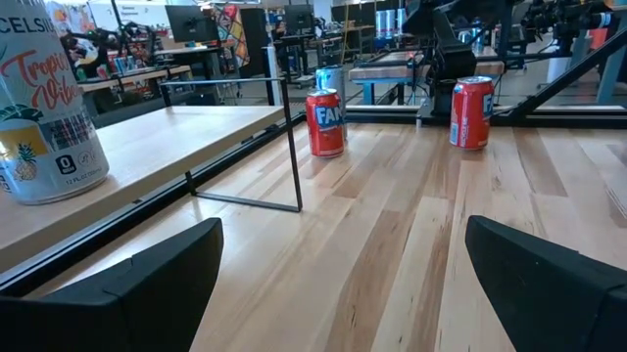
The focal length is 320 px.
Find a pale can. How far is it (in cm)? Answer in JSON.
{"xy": [53, 160], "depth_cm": 18.4}
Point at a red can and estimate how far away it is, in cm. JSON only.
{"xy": [473, 91], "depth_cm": 53.0}
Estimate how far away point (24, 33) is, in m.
0.165
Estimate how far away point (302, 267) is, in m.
0.337
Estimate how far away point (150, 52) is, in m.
3.599
